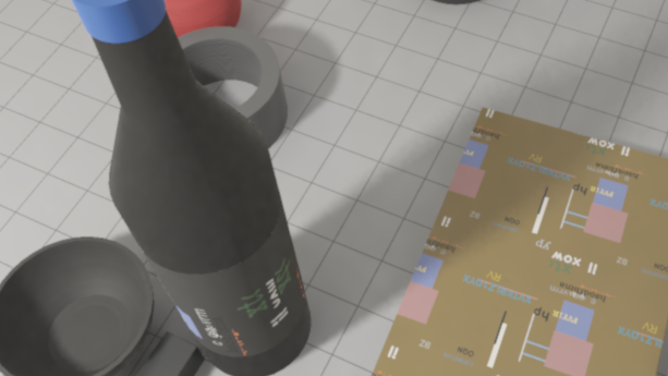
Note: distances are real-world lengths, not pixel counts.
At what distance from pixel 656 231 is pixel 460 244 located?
0.14 meters

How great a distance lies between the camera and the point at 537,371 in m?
0.47

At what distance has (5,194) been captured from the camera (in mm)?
594

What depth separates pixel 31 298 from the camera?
52.0cm

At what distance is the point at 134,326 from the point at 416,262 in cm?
19.7

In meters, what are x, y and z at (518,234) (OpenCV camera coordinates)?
(0.128, 0.033, 0.525)

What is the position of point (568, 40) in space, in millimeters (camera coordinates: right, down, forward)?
(197, -124, 637)

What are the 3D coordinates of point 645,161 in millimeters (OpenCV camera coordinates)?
(228, -19, 550)

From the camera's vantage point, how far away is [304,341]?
0.50 meters

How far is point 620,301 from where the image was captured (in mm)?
492

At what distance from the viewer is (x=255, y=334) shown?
0.44 metres

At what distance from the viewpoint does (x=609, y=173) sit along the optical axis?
54.7cm

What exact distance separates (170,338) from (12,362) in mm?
98

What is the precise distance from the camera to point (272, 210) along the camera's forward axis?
375 mm

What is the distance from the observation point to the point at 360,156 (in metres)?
0.59
